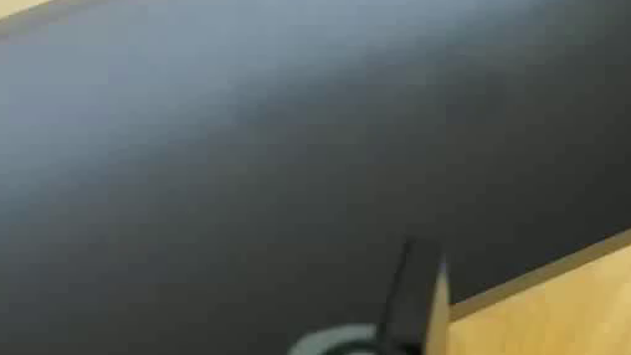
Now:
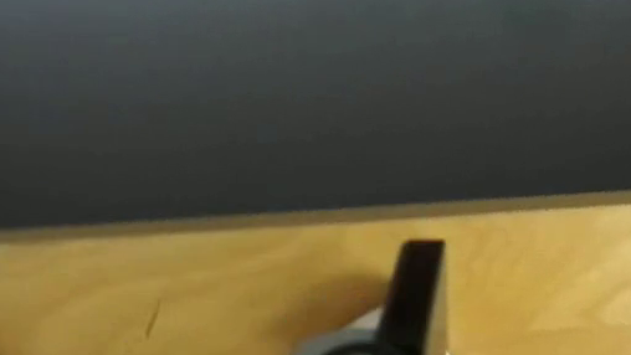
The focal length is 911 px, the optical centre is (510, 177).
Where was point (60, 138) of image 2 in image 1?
[79, 352]
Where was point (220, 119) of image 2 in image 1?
[221, 284]
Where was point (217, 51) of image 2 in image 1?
[199, 225]
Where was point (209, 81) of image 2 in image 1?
[200, 254]
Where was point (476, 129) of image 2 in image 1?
[452, 214]
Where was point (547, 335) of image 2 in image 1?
out of view
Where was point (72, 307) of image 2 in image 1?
out of view
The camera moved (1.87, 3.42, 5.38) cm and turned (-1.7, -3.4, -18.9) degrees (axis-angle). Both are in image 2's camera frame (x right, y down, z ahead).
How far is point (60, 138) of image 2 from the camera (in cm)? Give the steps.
In image 1: (79, 352)
Lens distortion: small
Without the rotation = (79, 352) rotated by (1.7, 3.4, 18.9) degrees = (116, 185)
Shift in x = 116 - 60 = 56 px
Pixels from centre = 116 - 510 = -394 px
Depth = (focal length * move right - pixels from centre * move ahead) / shift = (911 * 1.87 - (-394) * 5.38) / 56 = (1703.57 - (-2119.72)) / 56 = 3823.29 / 56 = 68.3 cm
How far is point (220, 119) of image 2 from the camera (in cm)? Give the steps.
In image 1: (221, 284)
Lens distortion: small
Without the rotation = (221, 284) rotated by (1.7, 3.4, 18.9) degrees = (265, 167)
Shift in y = 167 - 119 = 48 px
Pixels from centre = 167 - 177 = -10 px
Depth = (focal length * move down - pixels from centre * move ahead) / shift = (911 * 3.42 - (-10) * 5.38) / 48 = (3115.62 - (-53.8)) / 48 = 3169.42 / 48 = 66.0 cm
